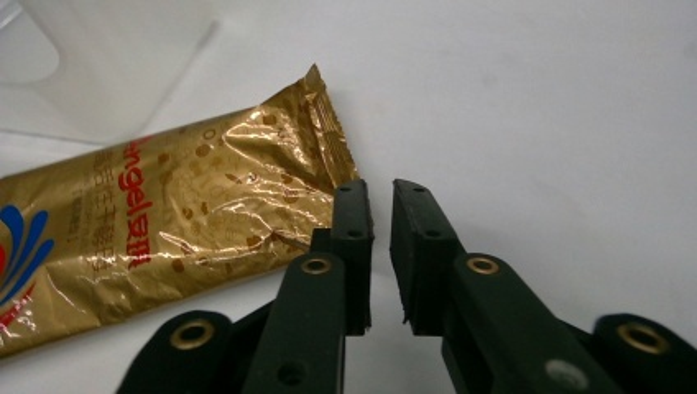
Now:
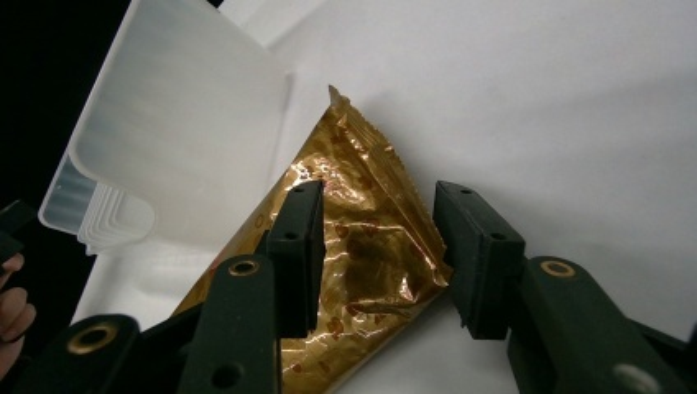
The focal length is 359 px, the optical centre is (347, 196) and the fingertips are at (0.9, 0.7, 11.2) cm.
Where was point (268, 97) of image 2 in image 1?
[188, 32]
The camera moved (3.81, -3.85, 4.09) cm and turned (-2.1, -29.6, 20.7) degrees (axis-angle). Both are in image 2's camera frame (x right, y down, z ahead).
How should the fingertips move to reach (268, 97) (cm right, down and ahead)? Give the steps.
Match in image 1: (188, 32)
Lens distortion: small
Without the rotation = (188, 32) rotated by (2.1, 29.6, -20.7) degrees = (334, 65)
Parallax in x = 334 - 268 = 66 px
Pixels from centre = 334 - 347 = -13 px
Depth = (focal length * move right - pixels from centre * move ahead) / parallax = (359 * 3.81 - (-13) * 4.09) / 66 = (1367.79 - (-53.17)) / 66 = 1420.96 / 66 = 21.5 cm
Right of the camera = (x - centre x) * depth / focal length = (268 - 347) * 21.5 / 359 = -4.7 cm
Down from the camera = (y - centre y) * depth / focal length = (97 - 196) * 21.5 / 359 = -5.9 cm
From the fingertips = (right, down, depth) - fingertips = (-4.7, -5.9, 21.5) - (0.9, 0.7, 11.2) = (-5.6, -6.6, 10.3) cm
Would the fingertips close on that exact spot? no
